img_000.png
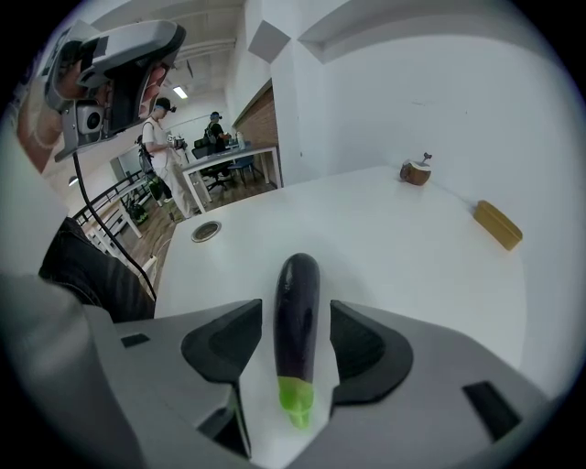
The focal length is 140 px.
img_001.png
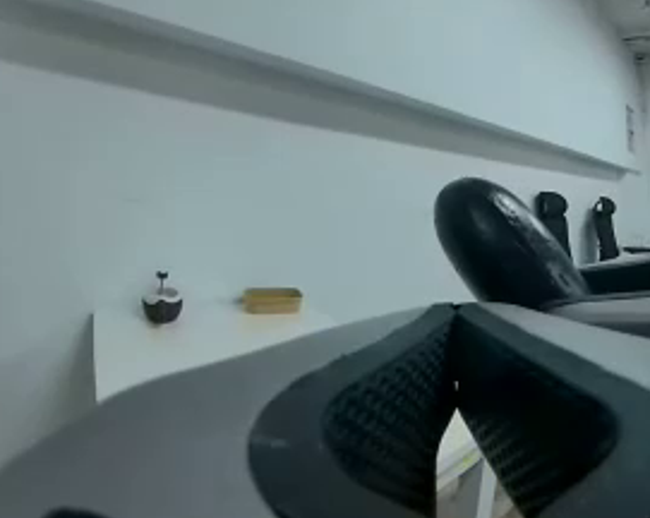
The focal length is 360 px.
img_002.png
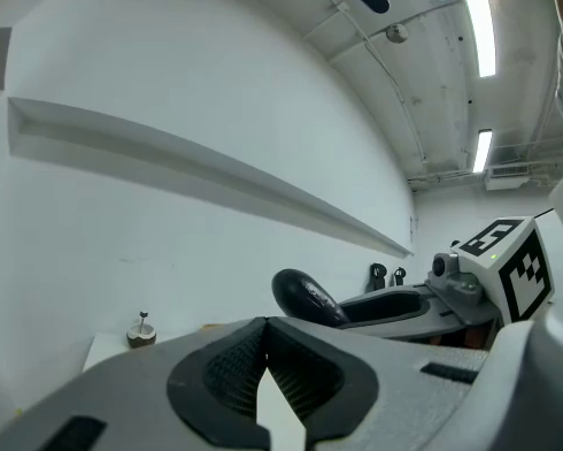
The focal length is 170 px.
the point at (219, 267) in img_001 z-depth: 120 cm
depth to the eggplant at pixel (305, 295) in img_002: 14 cm
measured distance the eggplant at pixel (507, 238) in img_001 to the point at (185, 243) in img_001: 112 cm
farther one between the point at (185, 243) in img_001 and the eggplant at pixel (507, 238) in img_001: the point at (185, 243) in img_001
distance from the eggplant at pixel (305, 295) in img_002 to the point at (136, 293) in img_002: 70 cm
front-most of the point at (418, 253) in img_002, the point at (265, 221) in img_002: the point at (265, 221) in img_002
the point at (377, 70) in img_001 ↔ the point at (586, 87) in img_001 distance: 218 cm
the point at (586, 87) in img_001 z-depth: 211 cm
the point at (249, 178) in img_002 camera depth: 85 cm
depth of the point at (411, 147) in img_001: 150 cm
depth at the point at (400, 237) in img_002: 253 cm
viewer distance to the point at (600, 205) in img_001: 257 cm
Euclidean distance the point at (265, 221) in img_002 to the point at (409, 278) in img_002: 401 cm
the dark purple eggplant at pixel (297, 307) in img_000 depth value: 10 cm
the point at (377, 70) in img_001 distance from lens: 116 cm
